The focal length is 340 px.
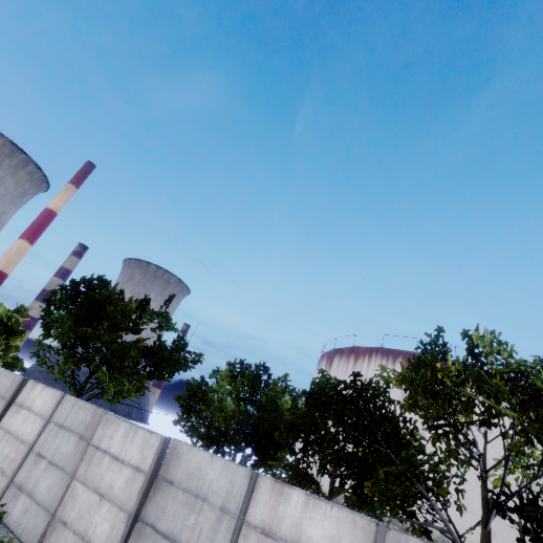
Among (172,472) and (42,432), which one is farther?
(42,432)

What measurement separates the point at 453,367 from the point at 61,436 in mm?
12511

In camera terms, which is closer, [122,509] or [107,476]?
[122,509]

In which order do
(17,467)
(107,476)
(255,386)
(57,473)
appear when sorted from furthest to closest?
(255,386) > (17,467) > (57,473) > (107,476)

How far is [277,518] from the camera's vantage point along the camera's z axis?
22.8ft

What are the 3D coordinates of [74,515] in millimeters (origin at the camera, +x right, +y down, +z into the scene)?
(-5246, 6584, 9326)

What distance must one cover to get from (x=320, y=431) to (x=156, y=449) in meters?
4.69

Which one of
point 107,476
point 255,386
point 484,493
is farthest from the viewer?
point 255,386

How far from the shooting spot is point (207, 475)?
8219mm

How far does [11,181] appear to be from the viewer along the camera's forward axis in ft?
260

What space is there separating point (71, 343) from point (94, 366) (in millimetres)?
1613

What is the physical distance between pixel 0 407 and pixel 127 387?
14.9ft

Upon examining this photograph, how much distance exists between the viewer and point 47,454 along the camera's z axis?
11.3m

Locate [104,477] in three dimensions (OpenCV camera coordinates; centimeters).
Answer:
(-455, 569, 949)

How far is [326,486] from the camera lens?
63.4 m

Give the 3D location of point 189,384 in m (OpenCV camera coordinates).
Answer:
(-3.49, 4.91, 14.71)

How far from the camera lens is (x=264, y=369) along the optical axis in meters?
16.7

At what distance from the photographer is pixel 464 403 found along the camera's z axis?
8.62 metres

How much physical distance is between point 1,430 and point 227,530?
35.8 ft

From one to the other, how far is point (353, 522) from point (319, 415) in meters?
5.32

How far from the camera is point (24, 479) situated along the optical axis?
36.5 ft

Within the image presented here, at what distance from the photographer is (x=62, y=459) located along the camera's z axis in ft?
35.5

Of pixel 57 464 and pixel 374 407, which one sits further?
pixel 57 464
